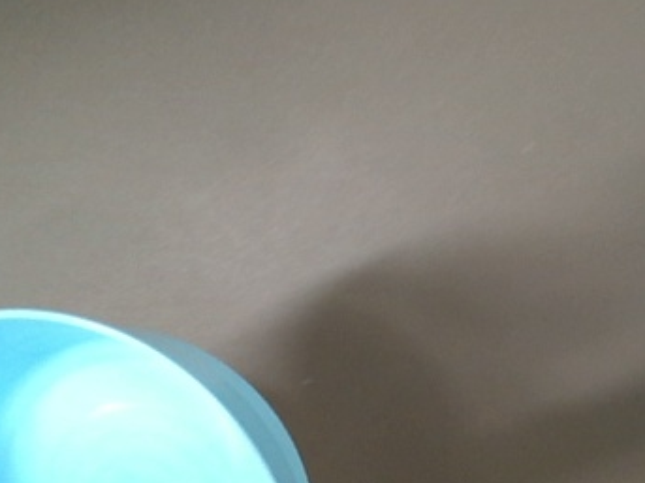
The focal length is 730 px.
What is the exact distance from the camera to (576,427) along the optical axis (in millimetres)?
254

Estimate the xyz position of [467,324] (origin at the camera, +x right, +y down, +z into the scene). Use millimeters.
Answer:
(53, 31, 265)

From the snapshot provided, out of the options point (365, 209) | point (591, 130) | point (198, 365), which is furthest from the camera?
point (365, 209)

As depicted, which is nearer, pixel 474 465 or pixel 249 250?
pixel 474 465

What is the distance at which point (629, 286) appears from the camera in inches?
9.80

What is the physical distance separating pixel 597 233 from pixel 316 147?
0.350ft

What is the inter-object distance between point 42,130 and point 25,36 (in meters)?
0.04

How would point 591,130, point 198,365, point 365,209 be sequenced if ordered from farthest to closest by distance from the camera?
point 365,209 > point 591,130 > point 198,365

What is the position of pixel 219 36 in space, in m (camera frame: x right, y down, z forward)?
(-0.039, -0.077, 0.288)

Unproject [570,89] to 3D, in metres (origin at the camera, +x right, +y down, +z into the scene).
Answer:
(0.086, -0.052, 0.253)

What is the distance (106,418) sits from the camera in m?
0.19

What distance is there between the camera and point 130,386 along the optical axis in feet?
0.60

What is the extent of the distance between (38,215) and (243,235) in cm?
9.1

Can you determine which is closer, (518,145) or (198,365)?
(198,365)

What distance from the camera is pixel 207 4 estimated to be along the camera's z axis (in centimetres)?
28.9

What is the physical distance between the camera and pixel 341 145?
276 millimetres

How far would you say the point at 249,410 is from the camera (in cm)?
15.7

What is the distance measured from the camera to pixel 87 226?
30.6 centimetres

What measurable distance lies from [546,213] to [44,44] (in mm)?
210

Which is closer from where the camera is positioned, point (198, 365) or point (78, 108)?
point (198, 365)

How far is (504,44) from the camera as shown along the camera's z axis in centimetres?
25.9

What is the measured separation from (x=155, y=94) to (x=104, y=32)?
3.3 cm

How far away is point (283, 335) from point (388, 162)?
0.08m
